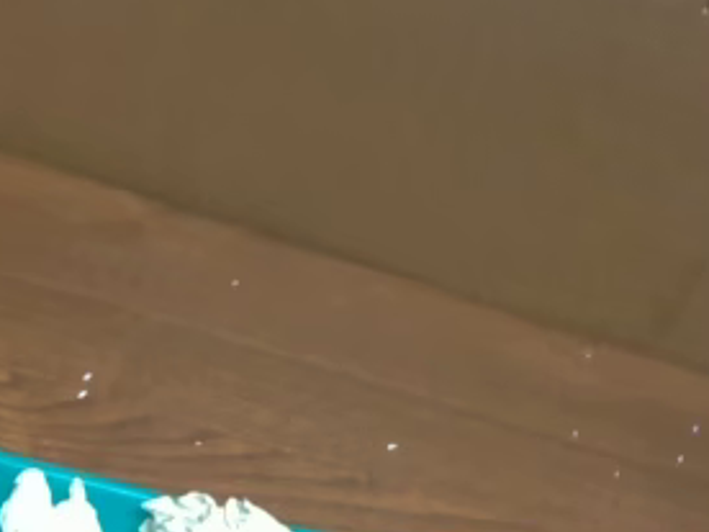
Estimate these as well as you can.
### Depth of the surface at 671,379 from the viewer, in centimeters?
approx. 65.1 cm

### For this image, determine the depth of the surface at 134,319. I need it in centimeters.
approx. 45.0 cm

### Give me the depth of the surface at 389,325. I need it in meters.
approx. 0.562 m

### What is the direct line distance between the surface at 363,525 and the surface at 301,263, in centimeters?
approx. 25.5 cm

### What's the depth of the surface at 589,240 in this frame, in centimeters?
approx. 64.4 cm

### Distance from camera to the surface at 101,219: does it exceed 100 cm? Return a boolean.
false

